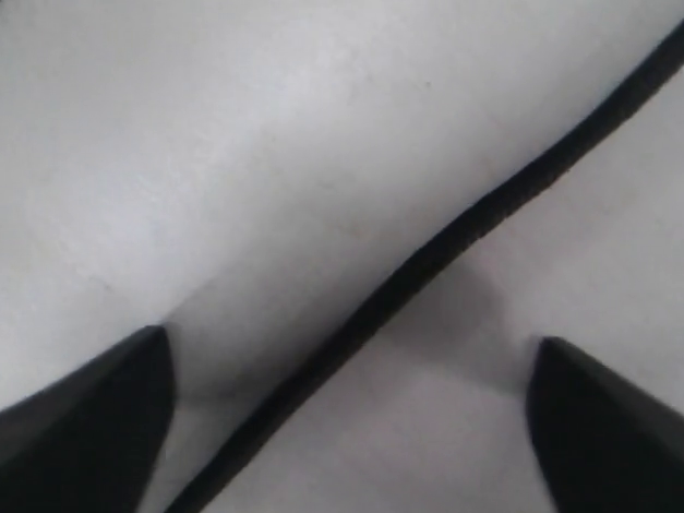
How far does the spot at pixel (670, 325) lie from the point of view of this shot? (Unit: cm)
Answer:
I'd estimate 12.4 centimetres.
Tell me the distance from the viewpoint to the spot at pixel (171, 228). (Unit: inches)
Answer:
Close to 4.6 inches.
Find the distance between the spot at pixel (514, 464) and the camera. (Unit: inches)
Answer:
5.0 inches.
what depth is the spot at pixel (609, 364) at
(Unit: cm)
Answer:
Approximately 12.5 centimetres.
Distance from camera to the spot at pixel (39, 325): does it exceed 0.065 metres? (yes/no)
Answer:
Yes.
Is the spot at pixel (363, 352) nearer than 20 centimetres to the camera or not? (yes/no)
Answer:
Yes.
